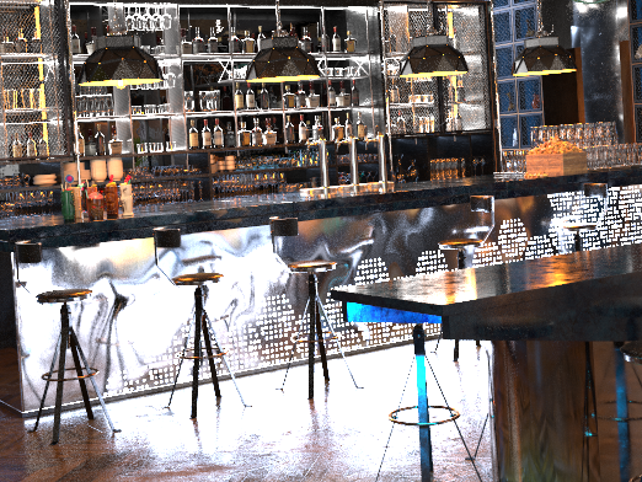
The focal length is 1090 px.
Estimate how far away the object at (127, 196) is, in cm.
723.7
